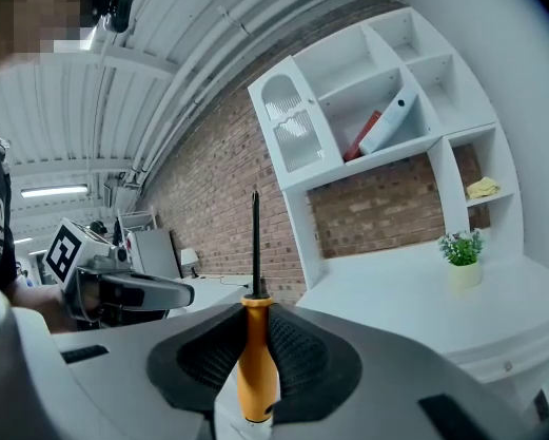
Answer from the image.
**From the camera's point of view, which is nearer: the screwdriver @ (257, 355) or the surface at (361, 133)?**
screwdriver @ (257, 355)

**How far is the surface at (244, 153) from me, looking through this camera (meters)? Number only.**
1.253

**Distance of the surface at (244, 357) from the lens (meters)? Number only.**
0.093

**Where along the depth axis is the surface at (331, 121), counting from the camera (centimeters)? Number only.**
80.9

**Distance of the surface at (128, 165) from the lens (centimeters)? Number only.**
208.4

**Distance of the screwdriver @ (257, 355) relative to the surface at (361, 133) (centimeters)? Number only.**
77.7

